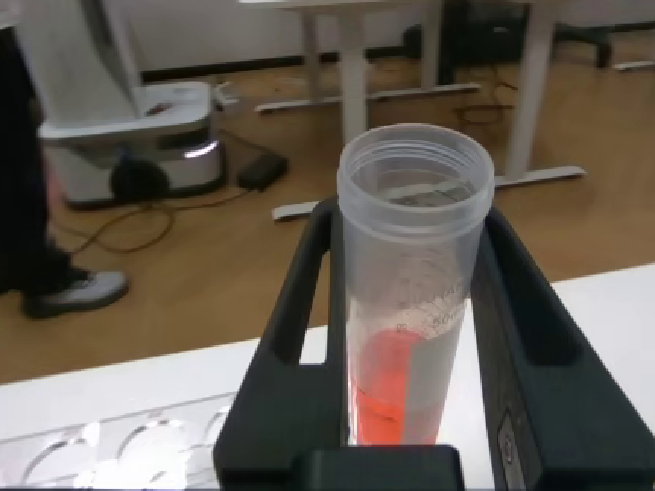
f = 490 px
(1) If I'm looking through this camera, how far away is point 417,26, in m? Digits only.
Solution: 2.940
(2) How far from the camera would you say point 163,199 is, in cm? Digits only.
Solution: 184.7
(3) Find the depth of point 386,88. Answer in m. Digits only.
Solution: 2.634
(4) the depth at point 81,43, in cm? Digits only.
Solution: 154.9
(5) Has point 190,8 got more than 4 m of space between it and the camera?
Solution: no
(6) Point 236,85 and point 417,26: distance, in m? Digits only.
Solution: 1.161
